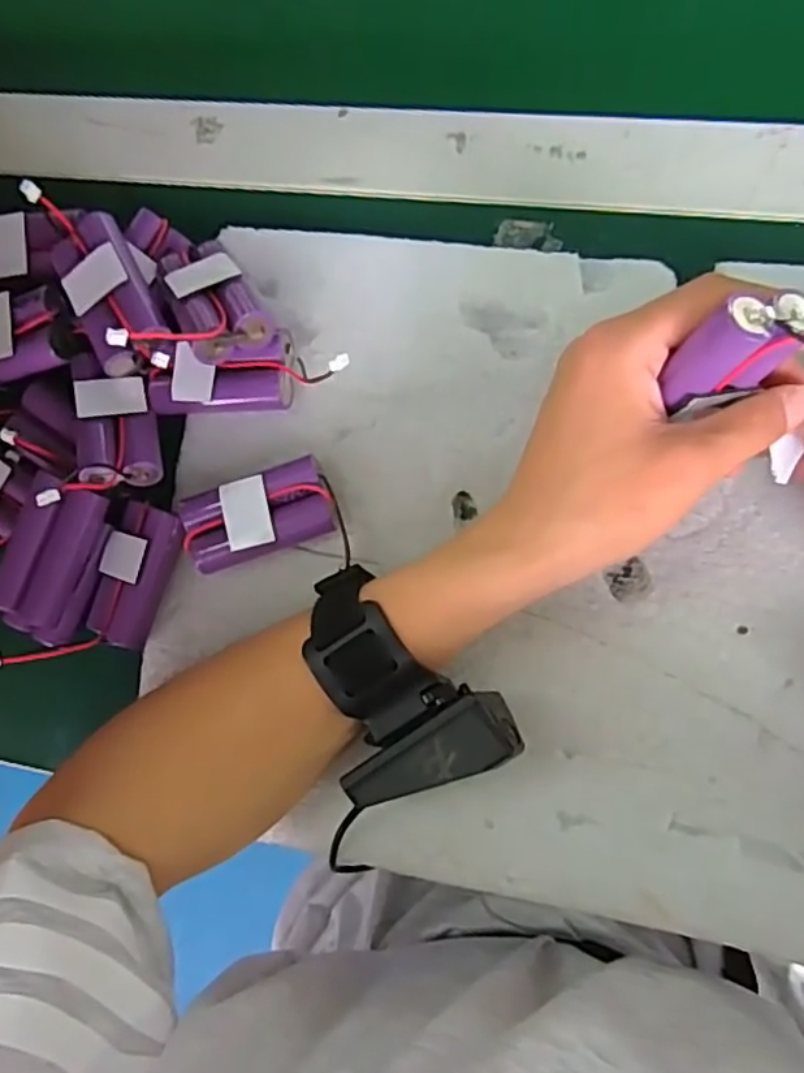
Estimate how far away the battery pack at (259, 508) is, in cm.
33.7
